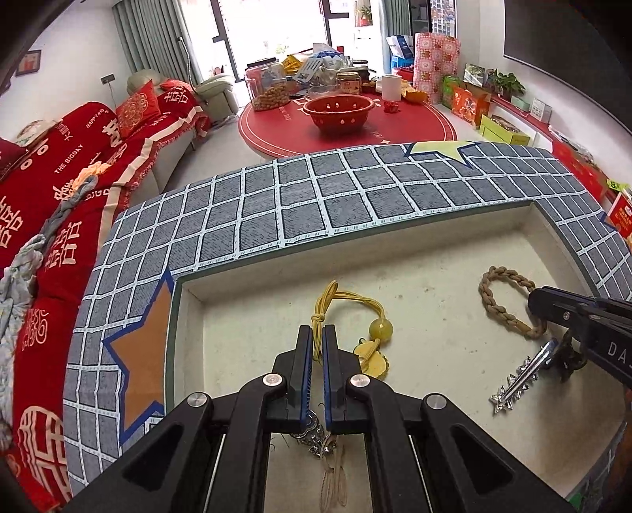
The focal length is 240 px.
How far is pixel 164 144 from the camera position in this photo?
1.052m

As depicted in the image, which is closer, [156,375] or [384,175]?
[156,375]

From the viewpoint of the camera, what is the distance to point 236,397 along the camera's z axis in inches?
2.70

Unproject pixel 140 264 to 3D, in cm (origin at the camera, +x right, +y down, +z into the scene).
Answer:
(-18.9, -0.6, 20.8)

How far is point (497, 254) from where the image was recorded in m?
0.156

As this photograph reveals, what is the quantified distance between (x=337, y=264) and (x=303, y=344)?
0.227 feet

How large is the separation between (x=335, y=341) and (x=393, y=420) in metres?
0.049

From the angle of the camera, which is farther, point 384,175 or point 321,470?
point 384,175

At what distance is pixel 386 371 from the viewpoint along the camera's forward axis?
121 millimetres

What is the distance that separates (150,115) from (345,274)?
196.8cm

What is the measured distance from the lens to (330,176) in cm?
24.2

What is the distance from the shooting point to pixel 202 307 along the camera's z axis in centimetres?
15.9

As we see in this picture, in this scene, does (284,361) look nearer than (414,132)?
Yes

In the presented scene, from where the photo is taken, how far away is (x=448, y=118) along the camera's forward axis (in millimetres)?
1560

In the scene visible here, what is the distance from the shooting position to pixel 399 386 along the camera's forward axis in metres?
0.118

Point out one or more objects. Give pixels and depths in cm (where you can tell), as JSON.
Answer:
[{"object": "red sofa cover", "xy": [72, 158]}, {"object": "tray", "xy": [414, 252], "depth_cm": 16.1}, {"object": "yellow cord", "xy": [318, 317]}]

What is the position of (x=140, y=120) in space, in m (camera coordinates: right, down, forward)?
(-1.311, -1.097, 1.173)

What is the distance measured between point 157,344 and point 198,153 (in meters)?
1.987
